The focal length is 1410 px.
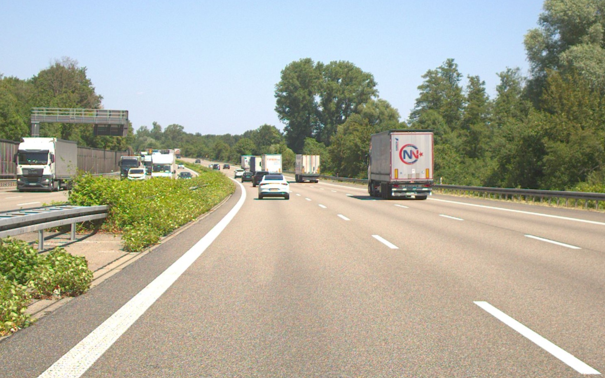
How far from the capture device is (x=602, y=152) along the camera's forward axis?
78576 millimetres

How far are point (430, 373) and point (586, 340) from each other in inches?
111

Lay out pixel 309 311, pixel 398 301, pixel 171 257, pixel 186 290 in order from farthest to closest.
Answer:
pixel 171 257 > pixel 186 290 > pixel 398 301 > pixel 309 311

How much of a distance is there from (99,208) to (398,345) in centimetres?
1829

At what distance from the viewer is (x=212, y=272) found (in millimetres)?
21560

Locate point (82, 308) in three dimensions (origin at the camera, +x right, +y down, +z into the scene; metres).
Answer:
(-2.45, 1.32, 15.75)

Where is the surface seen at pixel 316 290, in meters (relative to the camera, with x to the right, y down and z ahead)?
(0.18, 1.30, 18.31)

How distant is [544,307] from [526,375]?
18.8 feet

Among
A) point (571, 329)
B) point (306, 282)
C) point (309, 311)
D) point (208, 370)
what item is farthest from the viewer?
point (306, 282)

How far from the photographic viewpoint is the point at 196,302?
1655 centimetres

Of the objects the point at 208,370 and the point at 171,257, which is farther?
the point at 171,257

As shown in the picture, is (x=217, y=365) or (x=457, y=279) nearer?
(x=217, y=365)

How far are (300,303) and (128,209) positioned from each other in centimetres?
1786

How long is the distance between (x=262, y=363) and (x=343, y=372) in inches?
28.9

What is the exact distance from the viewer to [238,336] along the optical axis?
13.3m

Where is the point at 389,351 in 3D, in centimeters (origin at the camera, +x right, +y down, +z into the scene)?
(75, 139, 1212)

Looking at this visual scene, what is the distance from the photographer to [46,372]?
1069cm

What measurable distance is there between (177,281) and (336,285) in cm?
223

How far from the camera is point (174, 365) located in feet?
36.6

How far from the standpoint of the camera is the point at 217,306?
1596cm

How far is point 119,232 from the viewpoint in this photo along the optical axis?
32.9 meters

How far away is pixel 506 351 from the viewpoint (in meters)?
12.1

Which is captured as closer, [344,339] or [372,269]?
[344,339]
